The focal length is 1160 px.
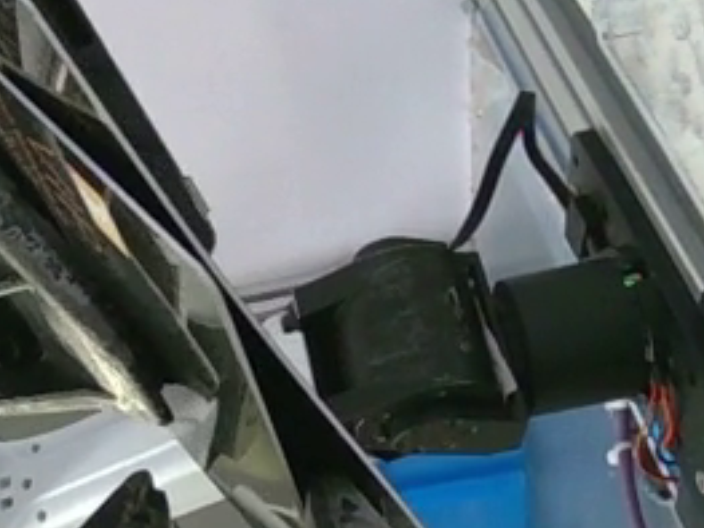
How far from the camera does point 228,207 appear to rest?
2.715ft

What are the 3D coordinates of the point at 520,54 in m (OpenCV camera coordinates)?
(0.090, -0.113, 0.654)

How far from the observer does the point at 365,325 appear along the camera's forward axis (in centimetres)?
48.4

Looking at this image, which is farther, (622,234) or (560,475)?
(560,475)

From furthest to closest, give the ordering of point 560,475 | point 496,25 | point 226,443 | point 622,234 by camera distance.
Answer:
point 560,475 > point 496,25 > point 622,234 > point 226,443

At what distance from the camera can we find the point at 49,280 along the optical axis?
6.70 inches

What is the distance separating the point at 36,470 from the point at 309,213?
0.35 metres

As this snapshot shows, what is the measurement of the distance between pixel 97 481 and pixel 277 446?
0.40 meters

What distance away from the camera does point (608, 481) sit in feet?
2.11

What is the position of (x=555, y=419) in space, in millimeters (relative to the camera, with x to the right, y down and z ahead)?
(125, 98, 732)

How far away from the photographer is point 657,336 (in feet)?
1.61

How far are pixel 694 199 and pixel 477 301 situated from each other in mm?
94

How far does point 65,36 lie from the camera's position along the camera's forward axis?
0.24 metres

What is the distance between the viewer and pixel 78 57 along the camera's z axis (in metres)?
0.23

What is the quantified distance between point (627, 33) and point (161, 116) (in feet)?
1.15

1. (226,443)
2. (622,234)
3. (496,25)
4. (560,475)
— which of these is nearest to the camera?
(226,443)

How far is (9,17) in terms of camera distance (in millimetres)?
202

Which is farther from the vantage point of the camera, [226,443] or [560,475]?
[560,475]

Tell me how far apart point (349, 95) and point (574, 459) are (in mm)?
277

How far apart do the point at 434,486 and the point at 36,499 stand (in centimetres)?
36.2

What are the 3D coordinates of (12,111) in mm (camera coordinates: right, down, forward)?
(-57, -25, 189)

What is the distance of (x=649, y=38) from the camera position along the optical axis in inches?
18.92
